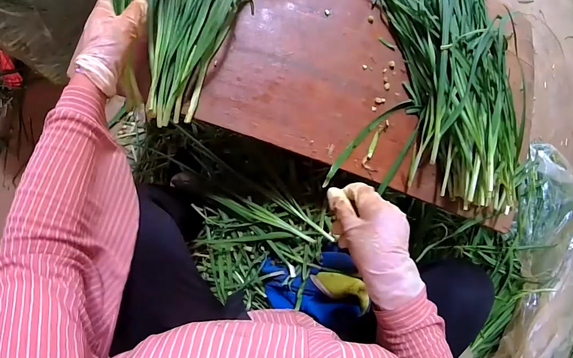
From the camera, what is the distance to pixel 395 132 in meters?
0.466

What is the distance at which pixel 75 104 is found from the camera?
0.259m

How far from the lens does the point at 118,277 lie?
300 mm

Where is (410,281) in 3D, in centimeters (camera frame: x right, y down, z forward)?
(13.1, 10.4, 32.2)

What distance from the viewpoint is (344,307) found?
503 mm

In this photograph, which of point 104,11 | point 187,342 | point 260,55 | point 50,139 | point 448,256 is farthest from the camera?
point 448,256

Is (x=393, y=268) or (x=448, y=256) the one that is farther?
(x=448, y=256)

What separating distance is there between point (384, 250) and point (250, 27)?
346mm

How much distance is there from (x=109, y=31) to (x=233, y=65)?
195mm

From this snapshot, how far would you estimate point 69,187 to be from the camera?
254mm

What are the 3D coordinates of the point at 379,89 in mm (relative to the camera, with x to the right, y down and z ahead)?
(137, -127, 464)

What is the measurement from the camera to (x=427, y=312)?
318 mm

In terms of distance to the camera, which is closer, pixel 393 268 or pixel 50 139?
pixel 50 139

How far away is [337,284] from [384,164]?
19.7cm

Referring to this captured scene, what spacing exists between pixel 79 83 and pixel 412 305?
0.397 meters

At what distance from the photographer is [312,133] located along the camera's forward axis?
0.456 meters

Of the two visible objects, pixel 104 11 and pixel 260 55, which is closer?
pixel 104 11

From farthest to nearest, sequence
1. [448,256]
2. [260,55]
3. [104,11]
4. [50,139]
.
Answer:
1. [448,256]
2. [260,55]
3. [104,11]
4. [50,139]

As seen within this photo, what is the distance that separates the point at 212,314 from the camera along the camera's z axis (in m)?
0.403

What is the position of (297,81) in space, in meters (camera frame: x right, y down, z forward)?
(0.018, -0.135, 0.456)

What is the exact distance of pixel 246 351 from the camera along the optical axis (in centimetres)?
23.6

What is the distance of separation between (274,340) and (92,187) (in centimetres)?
22.3

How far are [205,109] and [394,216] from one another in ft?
0.920
